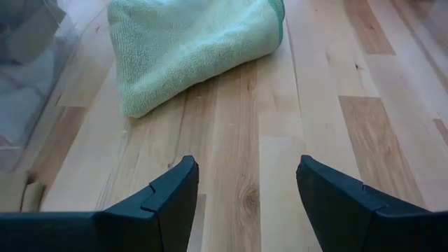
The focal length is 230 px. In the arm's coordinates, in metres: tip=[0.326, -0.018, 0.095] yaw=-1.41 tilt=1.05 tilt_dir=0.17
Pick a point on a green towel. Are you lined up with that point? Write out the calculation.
Green towel: at (189, 48)
Spot straight below the gripper: (240, 224)
Error right in the image ≈ -0.049 m
Error up in the image ≈ 0.159 m
Image right, in the arm's axes = (cos(yaw), sin(yaw)) = (cos(-1.41), sin(-1.41)) = (0.160, -0.987)
Image up, in the arm's axes = (-sin(yaw), cos(yaw)) = (0.987, 0.160)
Move = error right × image right + error up × image up = -0.049 × (0.160, -0.987) + 0.159 × (0.987, 0.160) = (0.149, 0.074) m
Goal = tip + move = (0.326, -0.018) + (0.149, 0.074) = (0.475, 0.056) m
Length of the move = √(0.149² + 0.074²) = 0.166 m
Lined up (within 0.02 m)? 0.166 ≥ 0.02, so no
